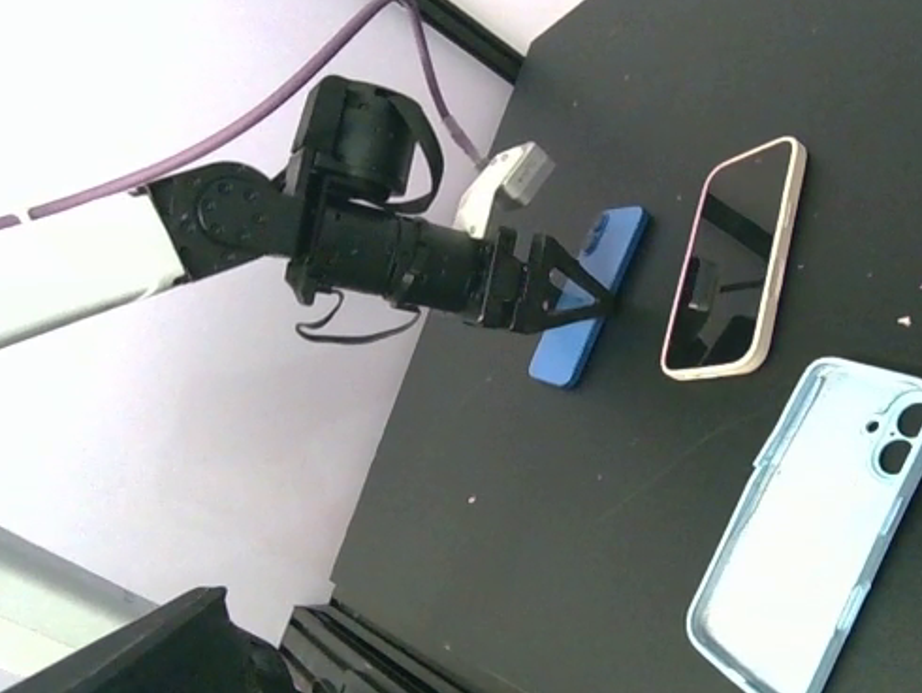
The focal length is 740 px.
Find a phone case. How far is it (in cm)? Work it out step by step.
Location: (819, 531)
Edge pixels: (738, 685), (885, 369)
Apparent size = √((885 - 738)² + (685 - 369)²) = 349 px
True size ≈ 15.3 cm
Distance from the camera = focal length · true size / apparent size = 740 · 15.3 / 349 = 32.4 cm
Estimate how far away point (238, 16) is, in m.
0.80
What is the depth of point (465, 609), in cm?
53.8
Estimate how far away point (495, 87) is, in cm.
98.8
